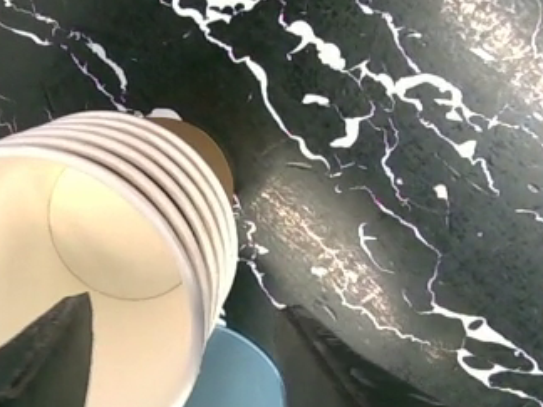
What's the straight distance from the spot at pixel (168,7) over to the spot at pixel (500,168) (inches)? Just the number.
6.3
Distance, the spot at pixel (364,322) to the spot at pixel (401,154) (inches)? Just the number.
3.2
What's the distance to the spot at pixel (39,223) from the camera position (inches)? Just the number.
9.5
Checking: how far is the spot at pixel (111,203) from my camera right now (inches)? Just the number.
9.9
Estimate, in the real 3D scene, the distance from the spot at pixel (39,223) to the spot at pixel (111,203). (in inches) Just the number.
1.1
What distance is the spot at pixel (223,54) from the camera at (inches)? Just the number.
11.4
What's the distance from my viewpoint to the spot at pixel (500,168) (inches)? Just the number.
11.5
